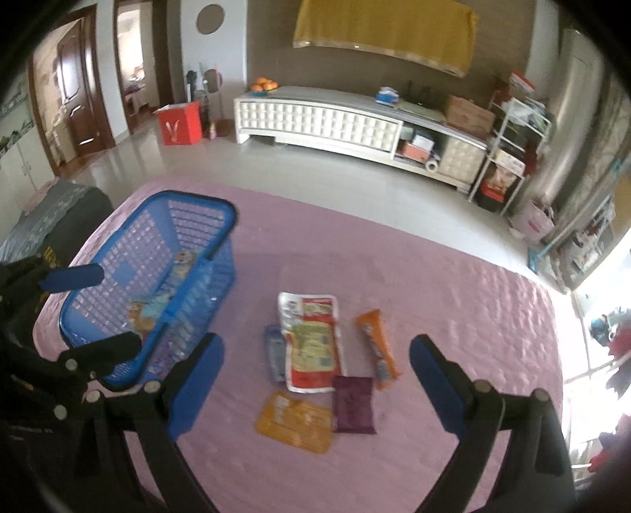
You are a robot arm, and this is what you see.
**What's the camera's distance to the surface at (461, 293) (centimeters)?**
Around 39.1 centimetres.

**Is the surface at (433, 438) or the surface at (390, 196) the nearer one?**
the surface at (433, 438)

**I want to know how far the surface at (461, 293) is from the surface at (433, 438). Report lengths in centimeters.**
Approximately 26.3 centimetres.

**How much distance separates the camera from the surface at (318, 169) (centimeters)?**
That's 142.2 centimetres.

